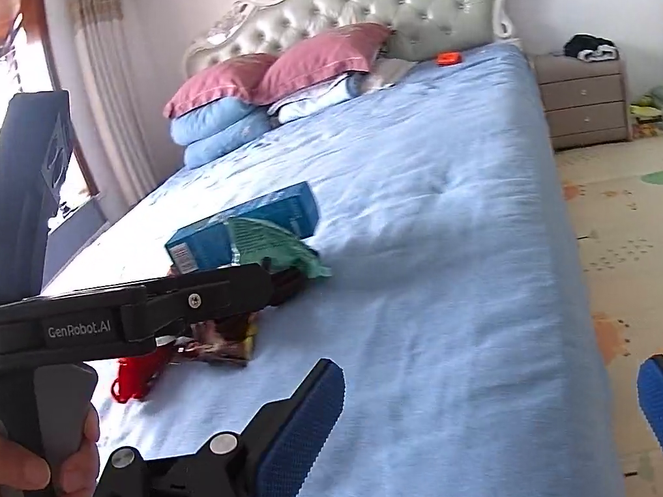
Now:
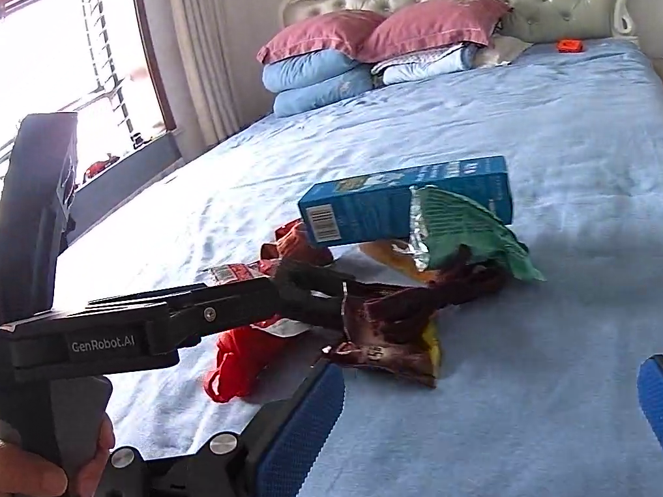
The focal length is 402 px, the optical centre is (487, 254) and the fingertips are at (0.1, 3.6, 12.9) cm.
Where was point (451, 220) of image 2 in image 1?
[256, 240]
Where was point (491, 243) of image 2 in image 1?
[290, 253]
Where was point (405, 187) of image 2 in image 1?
[231, 222]
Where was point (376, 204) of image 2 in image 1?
[216, 237]
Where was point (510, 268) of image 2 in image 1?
[305, 270]
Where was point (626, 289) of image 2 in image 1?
[401, 273]
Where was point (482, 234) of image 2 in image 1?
[281, 247]
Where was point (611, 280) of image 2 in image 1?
[392, 267]
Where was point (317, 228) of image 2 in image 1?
[181, 263]
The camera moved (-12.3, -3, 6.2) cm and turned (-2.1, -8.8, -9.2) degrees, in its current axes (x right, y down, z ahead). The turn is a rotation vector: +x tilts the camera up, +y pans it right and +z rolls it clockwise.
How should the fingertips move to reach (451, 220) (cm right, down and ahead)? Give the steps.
Match in image 1: (256, 240)
Lens distortion: too large to triangulate
Estimated depth ≈ 26.9 cm
Right of the camera = (x − centre x) × depth ÷ focal length = (451 − 487) × 26.9 ÷ 402 = -2.4 cm
Down from the camera = (y − centre y) × depth ÷ focal length = (220 − 254) × 26.9 ÷ 402 = -2.3 cm
From the fingertips = (right, down, depth) − fingertips = (-2.4, -2.3, 26.9) − (0.1, 3.6, 12.9) = (-2.5, -5.9, 14.0) cm
If I closed now, would that point be between the fingertips? no
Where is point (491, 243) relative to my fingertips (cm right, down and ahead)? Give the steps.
Match in image 1: (290, 253)
Lens distortion: too large to triangulate
Estimated depth ≈ 27.6 cm
Right of the camera = (x − centre x) × depth ÷ focal length = (491 − 487) × 27.6 ÷ 402 = 0.3 cm
Down from the camera = (y − centre y) × depth ÷ focal length = (243 − 254) × 27.6 ÷ 402 = -0.8 cm
From the fingertips = (right, down, depth) − fingertips = (0.3, -0.8, 27.6) − (0.1, 3.6, 12.9) = (0.2, -4.4, 14.7) cm
If I closed now, would that point be between the fingertips? no
